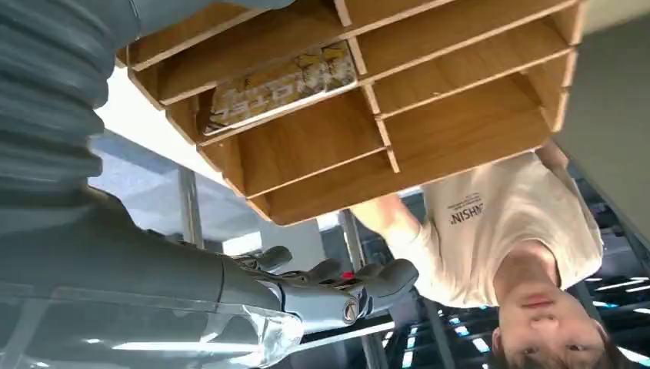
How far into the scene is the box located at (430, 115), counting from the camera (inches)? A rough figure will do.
9 in

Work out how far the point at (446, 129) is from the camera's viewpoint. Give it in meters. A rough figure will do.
0.22 m

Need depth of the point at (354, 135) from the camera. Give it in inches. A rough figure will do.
8 in

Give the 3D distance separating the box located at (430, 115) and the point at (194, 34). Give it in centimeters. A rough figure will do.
15 cm

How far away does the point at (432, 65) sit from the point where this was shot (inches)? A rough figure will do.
7 in

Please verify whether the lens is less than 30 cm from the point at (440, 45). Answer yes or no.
yes

